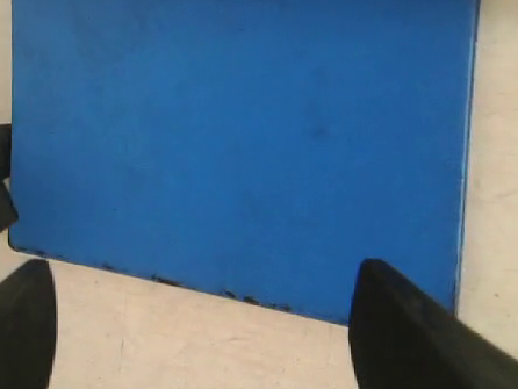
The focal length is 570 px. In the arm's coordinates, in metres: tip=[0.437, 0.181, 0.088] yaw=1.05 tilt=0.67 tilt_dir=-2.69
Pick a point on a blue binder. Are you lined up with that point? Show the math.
Blue binder: at (244, 64)
Going straight down, the gripper lands at: (333, 248)
Gap right in the image ≈ -0.032 m
Gap up in the image ≈ 0.061 m
Image right, in the arm's axes = (cos(yaw), sin(yaw)) = (cos(1.05), sin(1.05)) = (0.498, 0.867)
Image up, in the arm's axes = (-sin(yaw), cos(yaw)) = (-0.867, 0.498)
Move = gap right × image right + gap up × image up = -0.032 × (0.498, 0.867) + 0.061 × (-0.867, 0.498) = (-0.069, 0.003) m
New position = tip + move = (0.437, 0.181) + (-0.069, 0.003) = (0.368, 0.184) m
Length of the move = √((-0.069)² + 0.003²) = 0.069 m
Lined up (within 0.02 m)? 0.069 ≥ 0.02, so no
